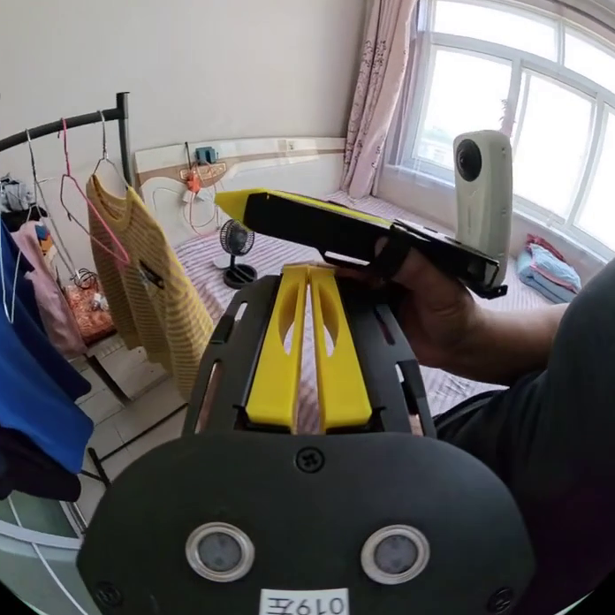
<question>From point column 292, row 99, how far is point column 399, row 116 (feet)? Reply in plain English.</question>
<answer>Approximately 5.3ft.</answer>
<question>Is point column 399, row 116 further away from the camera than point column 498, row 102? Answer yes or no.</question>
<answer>yes</answer>
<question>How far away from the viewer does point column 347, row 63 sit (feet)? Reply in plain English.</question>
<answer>Estimated at 7.1ft.</answer>
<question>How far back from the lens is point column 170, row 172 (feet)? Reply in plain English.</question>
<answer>Somewhere near 4.9ft.</answer>
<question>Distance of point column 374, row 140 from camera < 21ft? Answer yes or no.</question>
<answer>yes</answer>
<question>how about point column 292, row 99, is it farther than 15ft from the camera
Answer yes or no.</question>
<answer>no</answer>
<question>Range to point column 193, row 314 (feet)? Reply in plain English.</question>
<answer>That's 2.2ft.</answer>
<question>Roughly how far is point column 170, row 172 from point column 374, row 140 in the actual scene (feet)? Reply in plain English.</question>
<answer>Just about 8.2ft.</answer>
